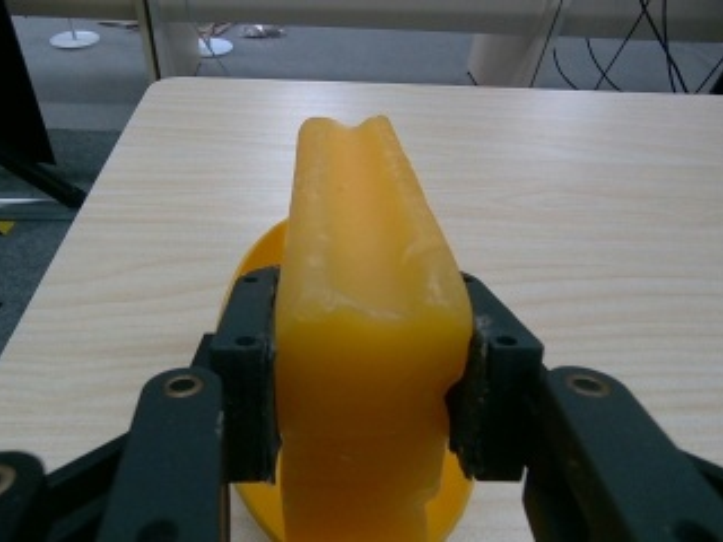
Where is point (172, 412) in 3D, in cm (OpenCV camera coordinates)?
(-2.5, 1.8, 6.2)

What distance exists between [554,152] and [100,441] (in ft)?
1.076

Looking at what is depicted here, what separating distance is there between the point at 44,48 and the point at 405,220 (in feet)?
8.259

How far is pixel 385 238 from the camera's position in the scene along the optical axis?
93mm

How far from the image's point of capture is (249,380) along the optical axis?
7.3 cm

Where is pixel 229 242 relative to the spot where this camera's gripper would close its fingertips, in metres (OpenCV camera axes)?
(-0.068, -0.022, 0.137)

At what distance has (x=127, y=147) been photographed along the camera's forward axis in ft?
1.012

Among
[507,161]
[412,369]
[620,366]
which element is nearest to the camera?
[412,369]

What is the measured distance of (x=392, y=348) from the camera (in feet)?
0.248

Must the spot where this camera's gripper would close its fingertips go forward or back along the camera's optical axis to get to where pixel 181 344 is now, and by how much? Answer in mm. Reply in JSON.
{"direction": "forward", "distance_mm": 88}

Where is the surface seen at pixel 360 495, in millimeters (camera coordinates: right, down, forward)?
(0, 41, 90)

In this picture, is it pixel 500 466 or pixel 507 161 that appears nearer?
pixel 500 466

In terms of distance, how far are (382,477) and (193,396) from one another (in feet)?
0.133

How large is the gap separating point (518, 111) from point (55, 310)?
353mm

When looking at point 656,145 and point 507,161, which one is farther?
point 656,145

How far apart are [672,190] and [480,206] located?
0.443 feet

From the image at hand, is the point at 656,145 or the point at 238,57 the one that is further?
the point at 238,57

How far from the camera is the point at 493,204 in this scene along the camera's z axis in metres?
0.301

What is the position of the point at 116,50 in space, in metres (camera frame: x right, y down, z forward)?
(-1.067, -0.960, 2.029)

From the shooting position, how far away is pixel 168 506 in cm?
4.7

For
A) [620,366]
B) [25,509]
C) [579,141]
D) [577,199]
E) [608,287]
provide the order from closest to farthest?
[25,509]
[620,366]
[608,287]
[577,199]
[579,141]

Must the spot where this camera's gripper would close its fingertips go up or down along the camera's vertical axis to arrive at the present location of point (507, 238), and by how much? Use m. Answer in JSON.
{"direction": "up", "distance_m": 0.026}

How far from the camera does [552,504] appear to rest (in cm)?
6.9

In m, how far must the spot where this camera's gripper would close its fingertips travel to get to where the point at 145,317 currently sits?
0.135

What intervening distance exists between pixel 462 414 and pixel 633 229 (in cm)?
26.0

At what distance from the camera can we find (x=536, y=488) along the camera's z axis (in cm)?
7.3

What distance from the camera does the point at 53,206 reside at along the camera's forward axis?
1191mm
